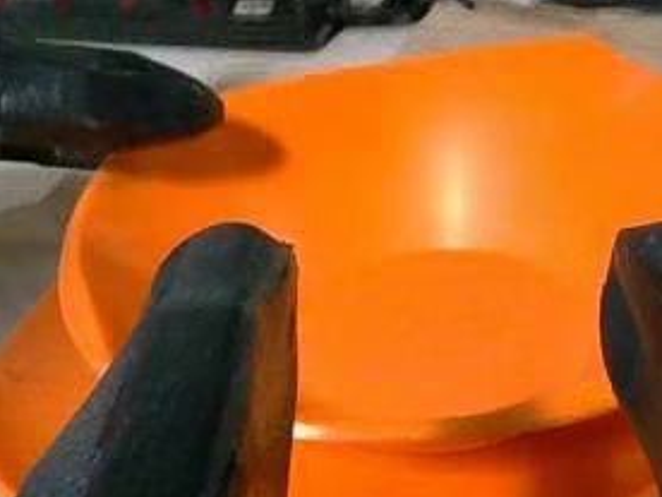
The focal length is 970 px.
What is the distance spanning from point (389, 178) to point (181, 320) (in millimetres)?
262

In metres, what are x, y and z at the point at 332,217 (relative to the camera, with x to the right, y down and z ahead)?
(0.000, -0.011, 0.331)

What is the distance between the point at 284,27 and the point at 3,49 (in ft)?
0.884

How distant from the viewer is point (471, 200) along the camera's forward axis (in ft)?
1.079

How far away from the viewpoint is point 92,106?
0.303m

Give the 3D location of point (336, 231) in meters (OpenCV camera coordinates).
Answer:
(0.002, -0.006, 0.330)

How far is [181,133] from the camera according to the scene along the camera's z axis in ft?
1.037

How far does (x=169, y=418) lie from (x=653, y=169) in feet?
0.828

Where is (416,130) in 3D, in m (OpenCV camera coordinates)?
(0.030, -0.042, 0.338)

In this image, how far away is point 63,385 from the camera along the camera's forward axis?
0.287 m

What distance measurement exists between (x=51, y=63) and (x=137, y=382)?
25.3 cm

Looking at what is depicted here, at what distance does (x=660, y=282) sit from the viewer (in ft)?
0.285

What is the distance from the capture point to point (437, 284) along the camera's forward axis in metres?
0.309

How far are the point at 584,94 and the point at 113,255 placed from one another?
161 millimetres

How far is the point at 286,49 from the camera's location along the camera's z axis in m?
0.562

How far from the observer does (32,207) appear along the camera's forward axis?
411 mm

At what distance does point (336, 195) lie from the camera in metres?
0.334
